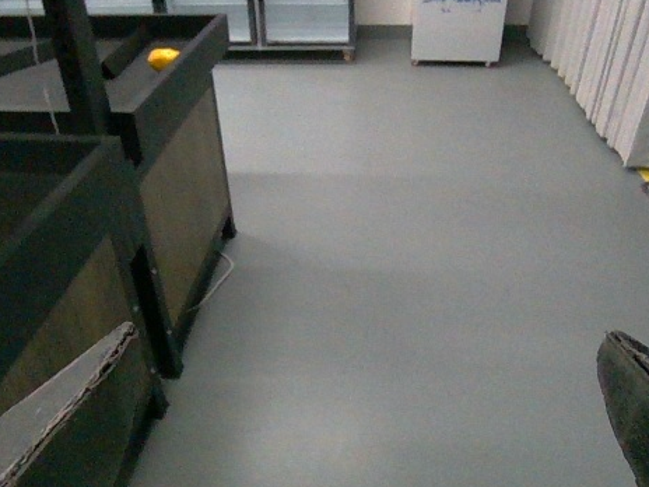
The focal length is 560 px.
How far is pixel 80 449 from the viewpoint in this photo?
0.08 m

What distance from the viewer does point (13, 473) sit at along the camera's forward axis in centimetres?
6.6

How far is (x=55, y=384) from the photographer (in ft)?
0.26

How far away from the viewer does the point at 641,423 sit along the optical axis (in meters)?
0.09

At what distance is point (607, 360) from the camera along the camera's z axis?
99 millimetres

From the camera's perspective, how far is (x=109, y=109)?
97.9cm

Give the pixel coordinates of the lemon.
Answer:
(162,56)

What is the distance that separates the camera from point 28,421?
0.07m
